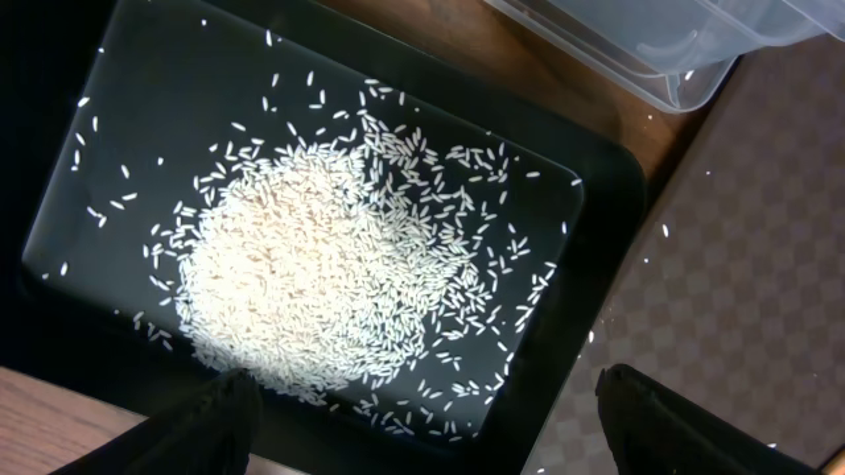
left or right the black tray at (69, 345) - left
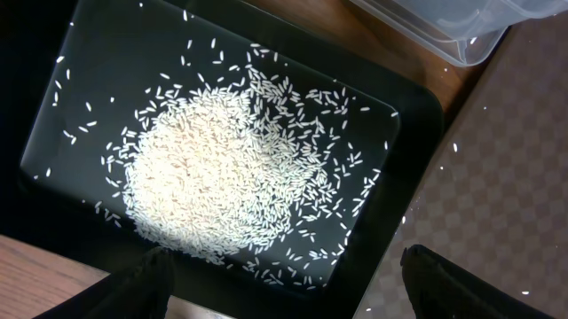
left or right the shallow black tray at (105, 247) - left
